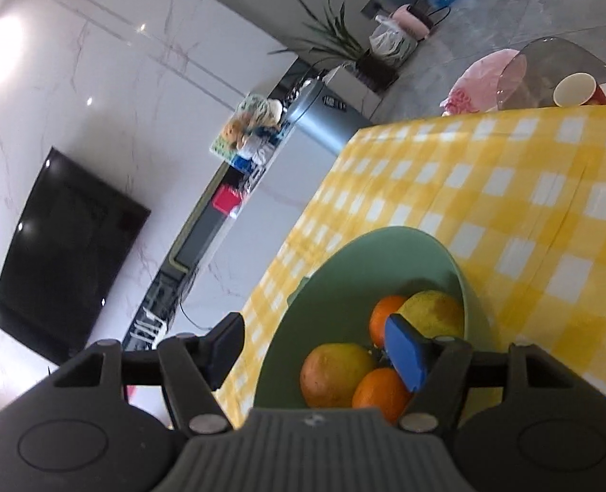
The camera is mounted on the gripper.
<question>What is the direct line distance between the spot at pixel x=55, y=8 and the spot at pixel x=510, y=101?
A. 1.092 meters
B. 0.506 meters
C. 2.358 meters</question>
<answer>C</answer>
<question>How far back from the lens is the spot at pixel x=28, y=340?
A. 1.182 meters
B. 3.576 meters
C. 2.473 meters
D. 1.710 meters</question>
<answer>D</answer>
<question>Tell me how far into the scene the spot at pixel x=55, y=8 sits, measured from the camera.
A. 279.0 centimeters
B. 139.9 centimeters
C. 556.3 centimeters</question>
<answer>B</answer>
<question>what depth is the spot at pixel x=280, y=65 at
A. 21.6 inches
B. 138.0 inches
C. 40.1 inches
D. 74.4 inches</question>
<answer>D</answer>
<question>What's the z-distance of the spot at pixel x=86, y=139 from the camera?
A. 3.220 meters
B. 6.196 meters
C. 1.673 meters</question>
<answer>C</answer>
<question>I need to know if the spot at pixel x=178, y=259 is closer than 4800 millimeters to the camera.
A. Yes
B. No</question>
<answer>A</answer>
